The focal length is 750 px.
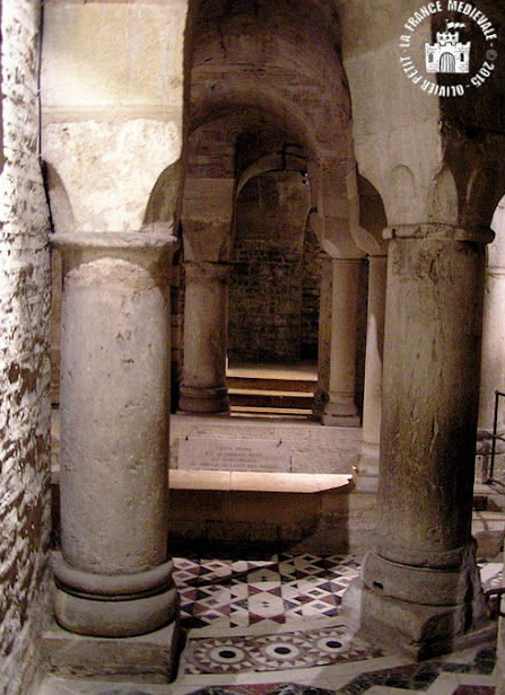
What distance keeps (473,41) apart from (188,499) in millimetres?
3516

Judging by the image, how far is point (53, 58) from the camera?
3.34m

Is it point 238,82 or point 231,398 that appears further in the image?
point 231,398

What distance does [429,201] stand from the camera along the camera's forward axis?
3.83m

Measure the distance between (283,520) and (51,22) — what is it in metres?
3.69

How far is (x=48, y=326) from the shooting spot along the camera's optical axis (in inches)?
143

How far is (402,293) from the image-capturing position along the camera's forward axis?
3976 millimetres

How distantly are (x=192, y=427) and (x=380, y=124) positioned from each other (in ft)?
16.4

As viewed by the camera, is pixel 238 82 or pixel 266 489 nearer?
pixel 266 489

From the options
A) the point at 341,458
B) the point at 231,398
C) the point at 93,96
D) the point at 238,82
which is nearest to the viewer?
the point at 93,96

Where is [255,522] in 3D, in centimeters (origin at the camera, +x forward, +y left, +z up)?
(552, -2, -129)

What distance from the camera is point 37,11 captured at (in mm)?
3300

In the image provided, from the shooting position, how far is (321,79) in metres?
6.60

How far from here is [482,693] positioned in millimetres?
3457

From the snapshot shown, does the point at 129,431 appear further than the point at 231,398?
No

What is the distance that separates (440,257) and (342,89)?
317 cm

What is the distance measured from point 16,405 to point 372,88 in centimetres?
243

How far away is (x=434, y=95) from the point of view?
3704 mm

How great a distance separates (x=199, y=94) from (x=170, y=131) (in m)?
3.84

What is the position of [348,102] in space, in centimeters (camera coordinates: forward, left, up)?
(652, -83, 212)

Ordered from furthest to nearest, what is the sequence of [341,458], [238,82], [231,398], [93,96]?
1. [231,398]
2. [341,458]
3. [238,82]
4. [93,96]

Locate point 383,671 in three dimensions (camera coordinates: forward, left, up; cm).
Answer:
(370, -64, -159)

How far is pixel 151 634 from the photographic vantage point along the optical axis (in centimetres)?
348
